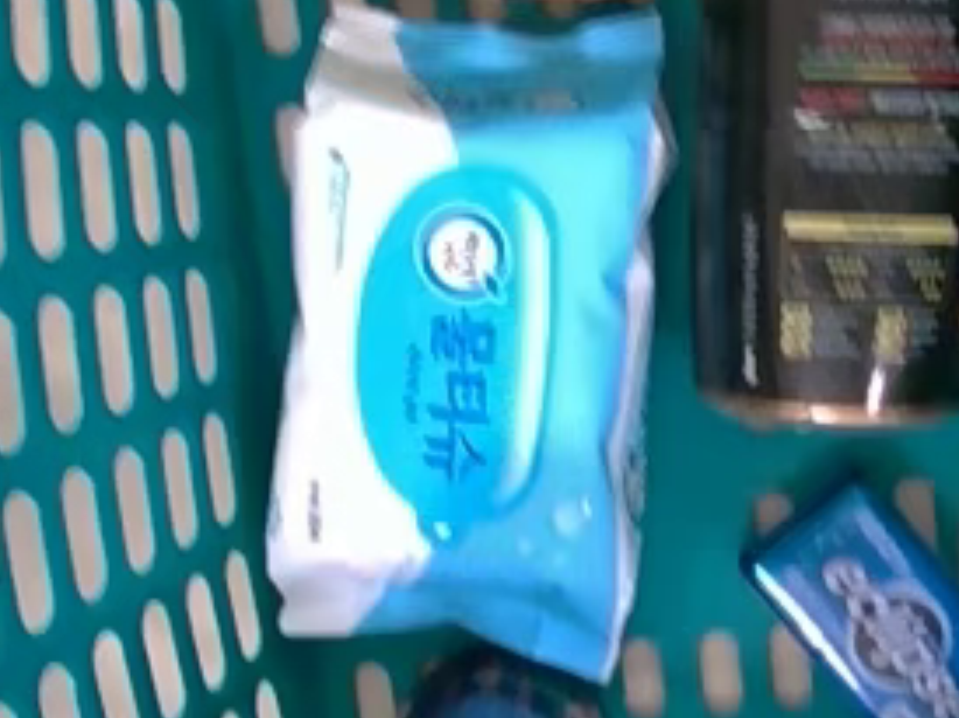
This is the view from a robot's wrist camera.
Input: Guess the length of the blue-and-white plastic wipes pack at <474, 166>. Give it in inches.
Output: ~5.5 in.
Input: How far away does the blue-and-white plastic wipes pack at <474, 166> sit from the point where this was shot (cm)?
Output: ~29.2 cm.
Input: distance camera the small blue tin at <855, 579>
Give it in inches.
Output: ~12.7 in.
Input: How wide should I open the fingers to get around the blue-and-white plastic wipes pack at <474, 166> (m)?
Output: ~0.077 m.
